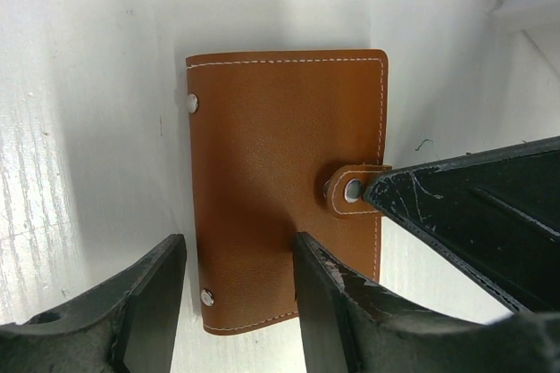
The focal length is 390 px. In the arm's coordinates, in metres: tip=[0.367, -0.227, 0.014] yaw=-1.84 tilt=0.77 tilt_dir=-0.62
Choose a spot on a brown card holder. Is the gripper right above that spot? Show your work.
Brown card holder: pixel (287, 117)
Going straight down, the gripper lands at: (236, 240)
Offset right in the image ≈ 0.018 m
Offset up in the image ≈ 0.047 m
Image right, in the arm's axes = (cos(yaw), sin(yaw)) = (cos(-1.84), sin(-1.84)) = (-0.266, -0.964)
Image up, in the arm's axes = (-sin(yaw), cos(yaw)) = (0.964, -0.266)
Move = offset right × image right + offset up × image up = 0.018 × (-0.266, -0.964) + 0.047 × (0.964, -0.266) = (0.041, -0.030) m
Goal = tip + move = (0.367, -0.227) + (0.041, -0.030) = (0.408, -0.257) m
Length of the move = √(0.041² + (-0.030)²) = 0.051 m
Lined up (within 0.02 m)? 0.051 ≥ 0.02, so no
